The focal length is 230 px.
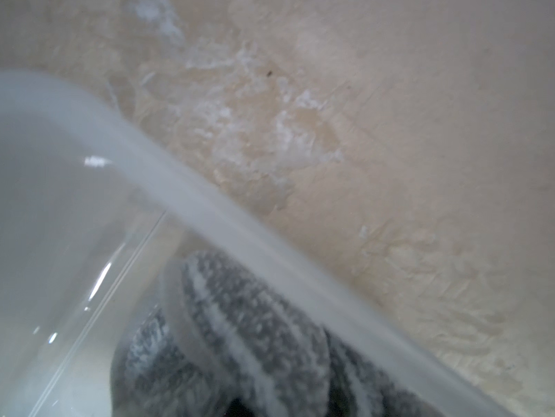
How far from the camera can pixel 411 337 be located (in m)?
0.108

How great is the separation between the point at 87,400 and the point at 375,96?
0.181 metres

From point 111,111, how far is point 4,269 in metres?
0.080

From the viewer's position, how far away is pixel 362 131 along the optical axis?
0.334ft

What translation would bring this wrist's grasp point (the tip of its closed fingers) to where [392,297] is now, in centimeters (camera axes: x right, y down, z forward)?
(5.2, -1.2, 1.1)

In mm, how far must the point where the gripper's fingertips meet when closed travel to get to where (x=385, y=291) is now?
52

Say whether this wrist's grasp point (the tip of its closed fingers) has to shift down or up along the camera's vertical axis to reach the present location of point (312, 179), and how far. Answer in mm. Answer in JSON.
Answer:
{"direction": "up", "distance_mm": 62}

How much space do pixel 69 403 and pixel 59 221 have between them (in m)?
0.078

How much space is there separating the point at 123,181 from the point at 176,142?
2.8cm

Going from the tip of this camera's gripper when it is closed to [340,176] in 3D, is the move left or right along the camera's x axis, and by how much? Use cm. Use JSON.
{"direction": "right", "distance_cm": 2.7}

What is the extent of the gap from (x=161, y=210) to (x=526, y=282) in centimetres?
16.8

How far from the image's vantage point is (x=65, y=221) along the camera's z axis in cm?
10.2

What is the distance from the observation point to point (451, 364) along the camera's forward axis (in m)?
0.109

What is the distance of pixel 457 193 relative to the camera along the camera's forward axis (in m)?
0.104

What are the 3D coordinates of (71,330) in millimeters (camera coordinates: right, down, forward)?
(-92, 51, 105)

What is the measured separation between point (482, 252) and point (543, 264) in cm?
2.9

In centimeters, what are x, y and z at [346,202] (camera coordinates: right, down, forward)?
(3.0, -0.3, 10.4)

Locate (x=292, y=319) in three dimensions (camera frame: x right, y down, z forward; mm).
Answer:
(5, 33, 75)

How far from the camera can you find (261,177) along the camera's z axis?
103 millimetres

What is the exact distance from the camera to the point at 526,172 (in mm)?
103

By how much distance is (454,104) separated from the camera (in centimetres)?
10.1

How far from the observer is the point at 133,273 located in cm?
10.4
